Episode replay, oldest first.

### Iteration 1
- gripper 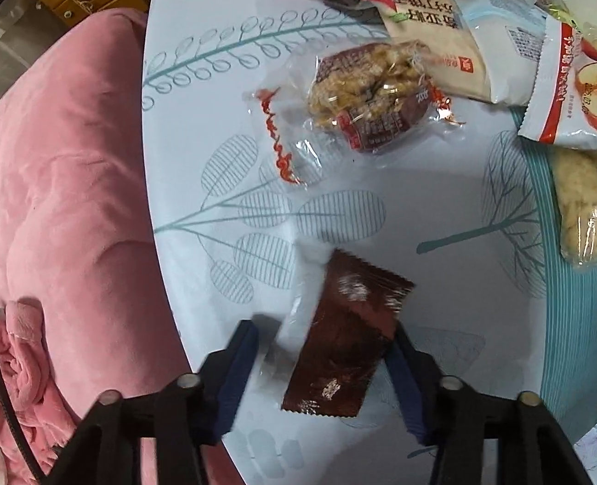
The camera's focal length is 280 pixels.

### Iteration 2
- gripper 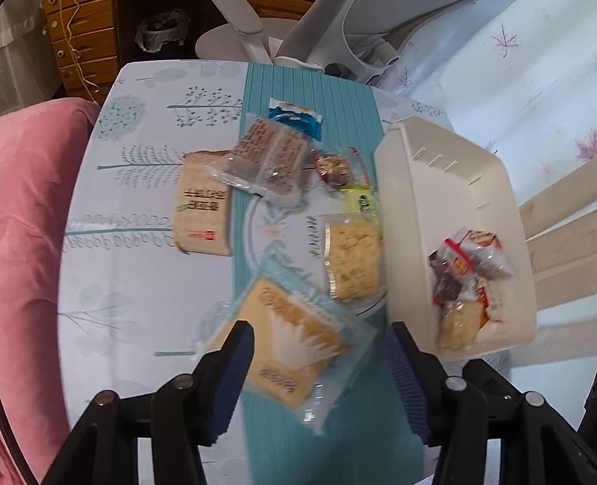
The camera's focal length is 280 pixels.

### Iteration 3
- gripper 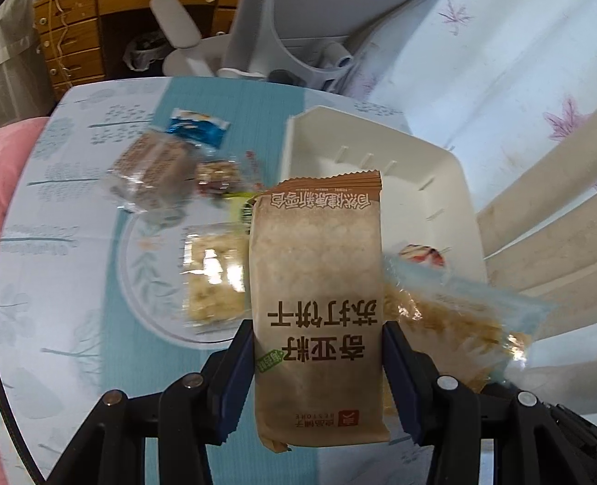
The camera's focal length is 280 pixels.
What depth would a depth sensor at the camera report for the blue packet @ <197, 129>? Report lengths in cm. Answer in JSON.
{"estimate_cm": 33.1}
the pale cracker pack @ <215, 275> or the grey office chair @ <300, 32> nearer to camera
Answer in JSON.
{"estimate": "pale cracker pack"}
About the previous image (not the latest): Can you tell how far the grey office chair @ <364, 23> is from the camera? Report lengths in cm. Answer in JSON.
{"estimate_cm": 47.2}
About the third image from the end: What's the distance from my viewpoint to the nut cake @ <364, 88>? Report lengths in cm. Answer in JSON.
{"estimate_cm": 9.6}
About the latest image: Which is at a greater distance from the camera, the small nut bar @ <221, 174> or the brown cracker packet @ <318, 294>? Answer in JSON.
{"estimate": "small nut bar"}
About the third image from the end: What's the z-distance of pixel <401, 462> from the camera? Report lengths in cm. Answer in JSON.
{"estimate_cm": 12.0}
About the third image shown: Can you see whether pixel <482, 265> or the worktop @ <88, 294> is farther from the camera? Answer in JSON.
{"estimate": "pixel <482, 265>"}
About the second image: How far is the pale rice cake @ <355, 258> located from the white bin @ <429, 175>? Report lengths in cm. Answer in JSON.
{"estimate_cm": 24.3}
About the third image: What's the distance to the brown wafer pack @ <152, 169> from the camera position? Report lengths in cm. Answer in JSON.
{"estimate_cm": 26.6}
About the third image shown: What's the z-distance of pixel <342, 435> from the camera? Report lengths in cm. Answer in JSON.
{"estimate_cm": 9.8}
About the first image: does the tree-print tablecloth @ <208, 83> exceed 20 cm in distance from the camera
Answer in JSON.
{"estimate": false}
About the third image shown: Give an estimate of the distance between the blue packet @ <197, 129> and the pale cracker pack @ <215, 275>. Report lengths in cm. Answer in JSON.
{"estimate_cm": 20.0}
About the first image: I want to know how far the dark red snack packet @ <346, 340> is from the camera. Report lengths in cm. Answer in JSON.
{"estimate_cm": 10.1}
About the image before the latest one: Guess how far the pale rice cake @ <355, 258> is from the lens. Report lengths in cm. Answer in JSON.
{"estimate_cm": 29.5}
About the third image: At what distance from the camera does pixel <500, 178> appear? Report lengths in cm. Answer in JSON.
{"estimate_cm": 28.1}
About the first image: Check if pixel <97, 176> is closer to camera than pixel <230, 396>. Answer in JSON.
{"estimate": false}
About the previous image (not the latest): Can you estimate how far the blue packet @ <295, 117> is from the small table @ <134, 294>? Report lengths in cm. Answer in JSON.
{"estimate_cm": 29.0}
